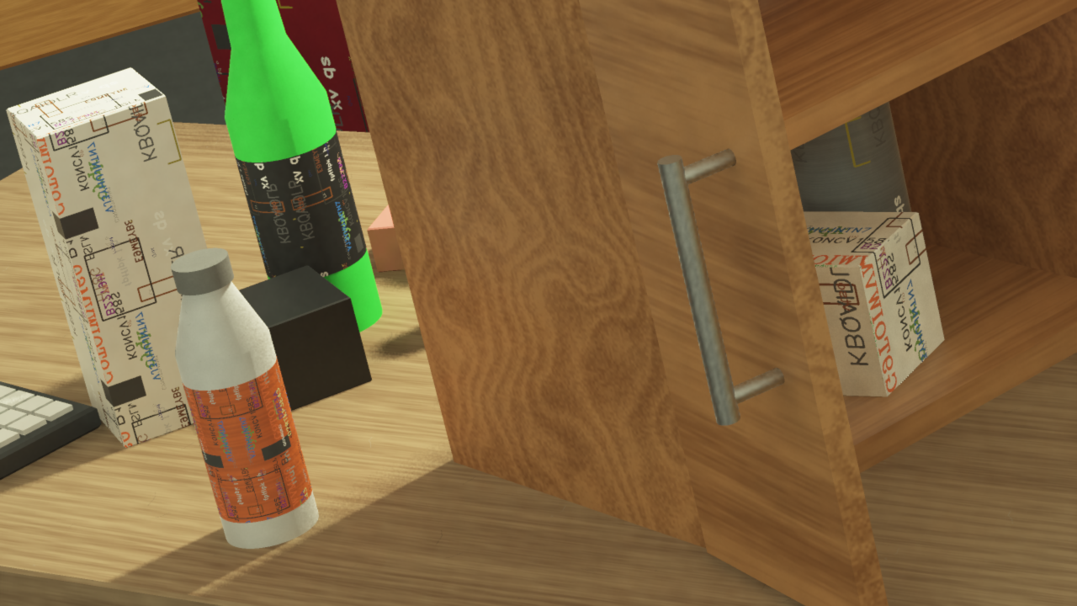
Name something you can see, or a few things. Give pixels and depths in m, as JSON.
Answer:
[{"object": "box", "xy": [310, 334], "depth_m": 2.286}]

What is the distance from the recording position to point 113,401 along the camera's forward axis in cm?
228.8

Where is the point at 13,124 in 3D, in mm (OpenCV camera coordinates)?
(-291, -99, 2284)

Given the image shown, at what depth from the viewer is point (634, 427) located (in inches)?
79.48

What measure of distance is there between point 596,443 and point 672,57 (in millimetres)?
287

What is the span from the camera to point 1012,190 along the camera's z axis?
2192mm

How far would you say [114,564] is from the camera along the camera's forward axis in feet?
7.07

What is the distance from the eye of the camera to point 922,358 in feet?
6.96

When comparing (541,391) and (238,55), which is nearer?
(541,391)

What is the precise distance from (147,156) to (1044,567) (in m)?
0.60

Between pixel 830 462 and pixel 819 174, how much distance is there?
327mm

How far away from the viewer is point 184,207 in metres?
2.27

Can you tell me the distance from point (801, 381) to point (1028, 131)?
37.3 centimetres

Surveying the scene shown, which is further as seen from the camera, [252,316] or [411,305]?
[411,305]

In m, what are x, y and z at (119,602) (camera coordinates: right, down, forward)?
(-0.218, 0.155, 2.133)

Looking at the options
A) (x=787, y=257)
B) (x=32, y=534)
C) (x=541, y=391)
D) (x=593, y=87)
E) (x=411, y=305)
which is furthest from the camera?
(x=411, y=305)

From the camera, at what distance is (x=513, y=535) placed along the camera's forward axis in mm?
2075

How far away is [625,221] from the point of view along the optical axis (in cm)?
195.1
